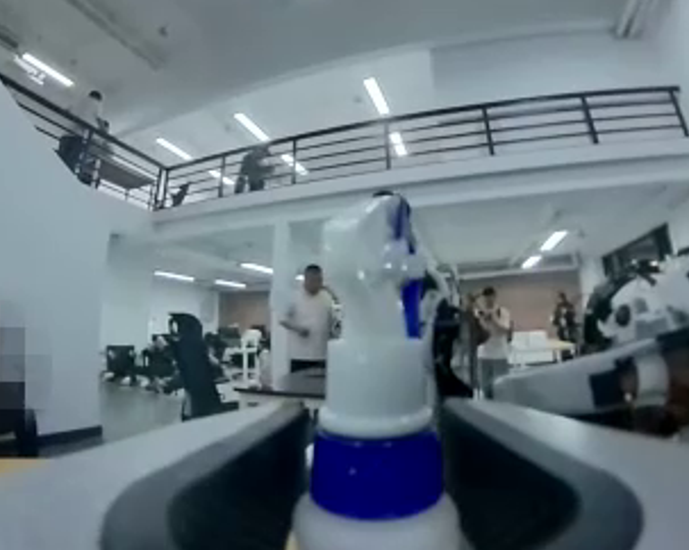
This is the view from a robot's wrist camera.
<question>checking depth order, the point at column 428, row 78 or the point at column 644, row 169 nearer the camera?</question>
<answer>The point at column 644, row 169.</answer>
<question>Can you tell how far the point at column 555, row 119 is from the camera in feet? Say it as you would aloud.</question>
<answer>Ten feet.</answer>
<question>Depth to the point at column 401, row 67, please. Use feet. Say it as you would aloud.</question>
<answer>Fifteen feet.</answer>
